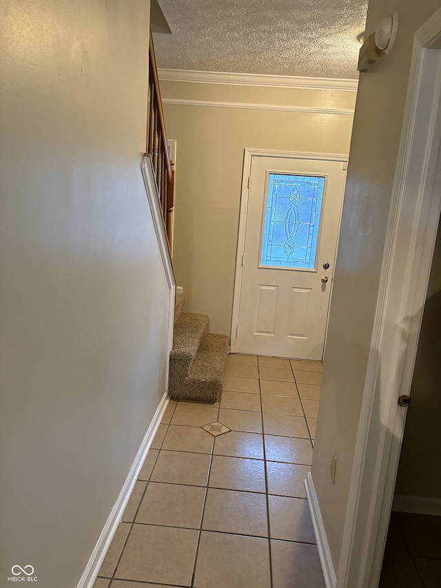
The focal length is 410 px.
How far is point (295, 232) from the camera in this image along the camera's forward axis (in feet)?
13.0

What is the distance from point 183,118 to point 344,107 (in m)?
1.47

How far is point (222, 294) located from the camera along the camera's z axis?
13.5 feet

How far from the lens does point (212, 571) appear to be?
168cm

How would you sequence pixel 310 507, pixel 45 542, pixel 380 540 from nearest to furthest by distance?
pixel 45 542 → pixel 380 540 → pixel 310 507

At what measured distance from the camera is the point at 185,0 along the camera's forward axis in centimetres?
244

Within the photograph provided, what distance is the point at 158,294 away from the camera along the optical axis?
260 cm

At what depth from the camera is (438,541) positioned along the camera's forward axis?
193cm

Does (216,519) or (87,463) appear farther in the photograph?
(216,519)

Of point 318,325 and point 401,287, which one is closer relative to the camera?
point 401,287

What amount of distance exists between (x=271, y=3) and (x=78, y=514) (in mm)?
2801

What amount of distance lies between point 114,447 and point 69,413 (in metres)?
0.60

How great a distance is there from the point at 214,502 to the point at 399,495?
0.95m

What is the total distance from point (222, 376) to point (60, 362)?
217cm

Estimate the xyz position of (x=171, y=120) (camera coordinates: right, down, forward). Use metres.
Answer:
(-0.45, -1.62, 3.80)

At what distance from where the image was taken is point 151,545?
5.85 ft

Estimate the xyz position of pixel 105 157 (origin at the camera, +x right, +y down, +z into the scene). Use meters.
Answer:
(-0.42, -0.50, 1.48)

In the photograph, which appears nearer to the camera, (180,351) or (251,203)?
(180,351)

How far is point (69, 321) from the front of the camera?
1235 mm

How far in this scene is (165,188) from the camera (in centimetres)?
287

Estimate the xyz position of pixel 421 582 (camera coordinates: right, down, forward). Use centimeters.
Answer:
(84, 120, 170)

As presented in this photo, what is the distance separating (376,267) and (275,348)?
2.89 metres

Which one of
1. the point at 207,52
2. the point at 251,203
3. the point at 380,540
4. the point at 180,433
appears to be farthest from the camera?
the point at 251,203
